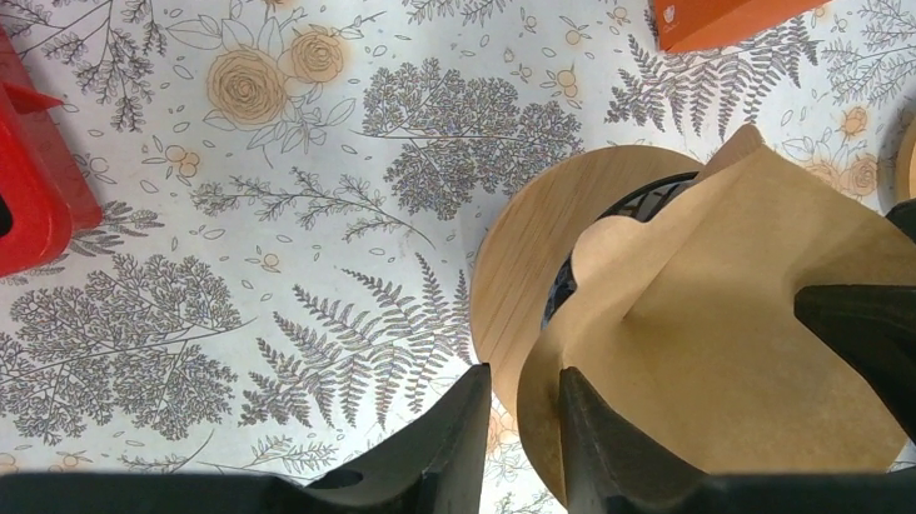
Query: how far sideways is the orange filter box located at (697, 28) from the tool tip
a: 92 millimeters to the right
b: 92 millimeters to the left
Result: a: 92 millimeters to the right
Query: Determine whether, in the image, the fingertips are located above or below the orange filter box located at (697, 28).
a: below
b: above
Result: a: below
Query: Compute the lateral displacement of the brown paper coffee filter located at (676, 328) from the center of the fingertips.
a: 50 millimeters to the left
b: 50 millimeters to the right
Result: b: 50 millimeters to the right
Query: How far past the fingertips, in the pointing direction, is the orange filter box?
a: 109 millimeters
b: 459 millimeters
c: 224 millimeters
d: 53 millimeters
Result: c: 224 millimeters
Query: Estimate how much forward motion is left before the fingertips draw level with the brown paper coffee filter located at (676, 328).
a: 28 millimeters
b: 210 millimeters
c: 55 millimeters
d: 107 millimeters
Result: a: 28 millimeters
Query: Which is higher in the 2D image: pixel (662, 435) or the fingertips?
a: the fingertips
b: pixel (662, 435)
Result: a: the fingertips
